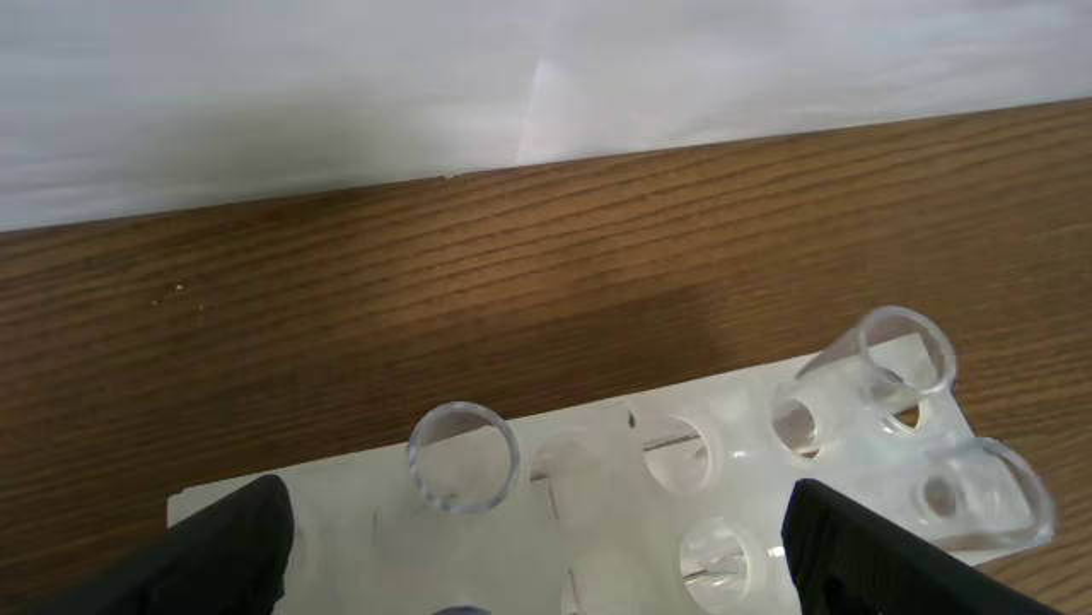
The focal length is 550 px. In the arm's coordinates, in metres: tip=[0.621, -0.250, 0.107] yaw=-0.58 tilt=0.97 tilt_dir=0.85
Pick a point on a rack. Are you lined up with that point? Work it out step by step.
Rack: pixel (563, 497)
Where the gripper would land if lowered straight down: (523, 524)
Error right in the image ~ 0.008 m
Error up in the image ~ 0.005 m
Image right, in the arm's axes = (cos(yaw), sin(yaw)) = (cos(-0.58), sin(-0.58)) = (0.836, -0.548)
Image up, in the arm's axes = (-sin(yaw), cos(yaw)) = (0.548, 0.836)
Move = error right * image right + error up * image up = 0.008 * (0.836, -0.548) + 0.005 * (0.548, 0.836) = (0.009, 0.000) m
New position = tip + move = (0.621, -0.250) + (0.009, 0.000) = (0.630, -0.250) m
Distance to move = sqrt(0.009**2 + 0.000**2) = 0.009 m
Lined up (within 0.02 m)? 0.009 < 0.02, so yes
